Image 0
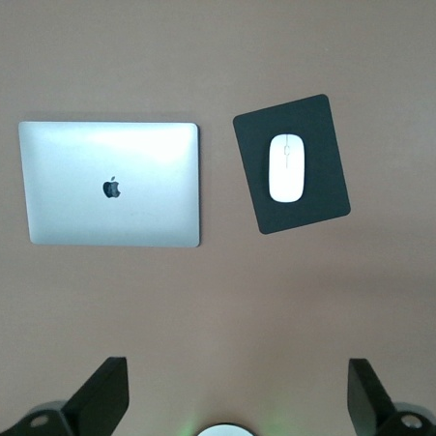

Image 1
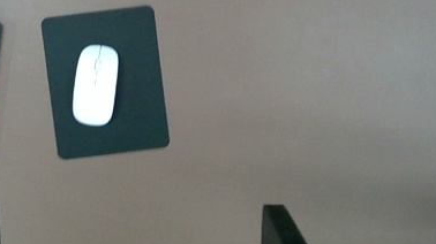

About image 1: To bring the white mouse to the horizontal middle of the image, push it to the right.
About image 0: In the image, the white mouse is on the right.
